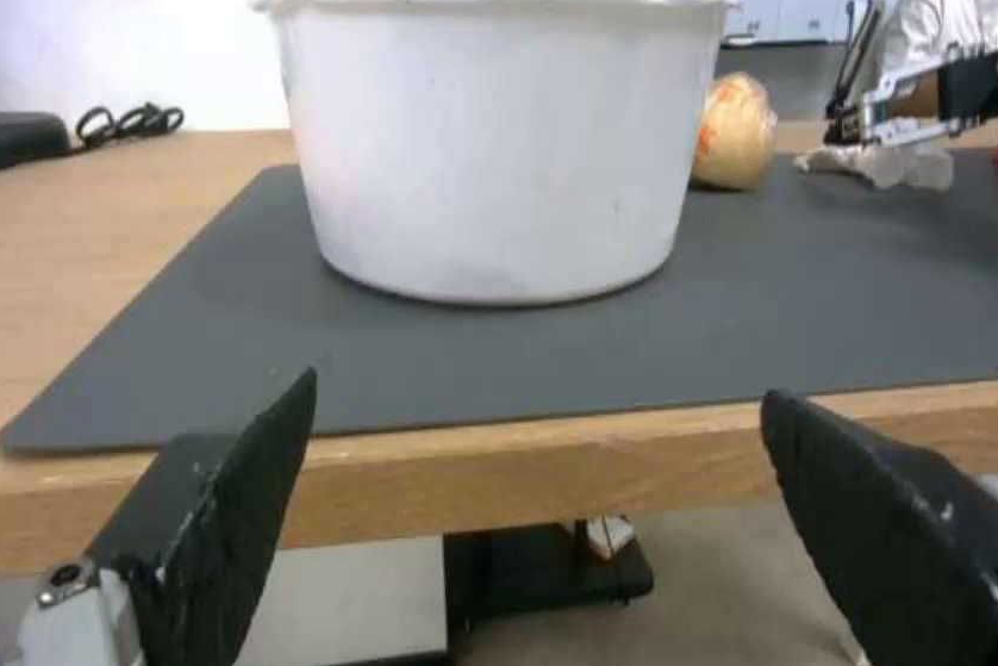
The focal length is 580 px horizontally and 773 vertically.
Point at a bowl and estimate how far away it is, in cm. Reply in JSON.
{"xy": [492, 130], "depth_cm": 19.8}
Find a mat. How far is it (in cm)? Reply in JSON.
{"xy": [754, 298], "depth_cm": 24.6}
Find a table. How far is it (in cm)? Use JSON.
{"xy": [64, 262], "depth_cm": 29.2}
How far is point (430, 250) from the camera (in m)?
0.22
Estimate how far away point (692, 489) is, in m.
0.18
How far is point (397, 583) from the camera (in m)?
1.03
